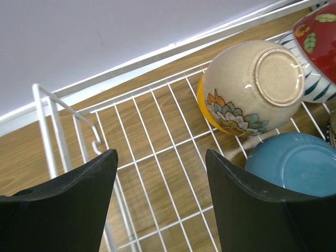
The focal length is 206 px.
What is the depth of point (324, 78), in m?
0.23
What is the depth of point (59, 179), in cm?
9.1
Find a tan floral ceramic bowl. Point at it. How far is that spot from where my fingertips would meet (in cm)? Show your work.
Where the fingertips would meet: pixel (160, 154), depth: about 14.9 cm
Tan floral ceramic bowl: pixel (252, 84), depth: about 19.8 cm
Forward = object depth - fingertip depth = 19.8 - 14.9 = 4.9 cm
Right of the fingertips: about 8.7 cm
Down from the fingertips: about -6.1 cm
Distance = sqrt(forward^2 + right^2 + down^2) = sqrt(4.9^2 + 8.7^2 + (-6.1)^2) = 11.7 cm
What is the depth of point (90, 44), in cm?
29.0
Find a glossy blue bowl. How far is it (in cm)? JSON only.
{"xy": [294, 163], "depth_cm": 21.3}
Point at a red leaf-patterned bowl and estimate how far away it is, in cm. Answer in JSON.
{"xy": [317, 31], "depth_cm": 23.0}
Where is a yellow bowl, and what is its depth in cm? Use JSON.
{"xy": [204, 105], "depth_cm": 25.6}
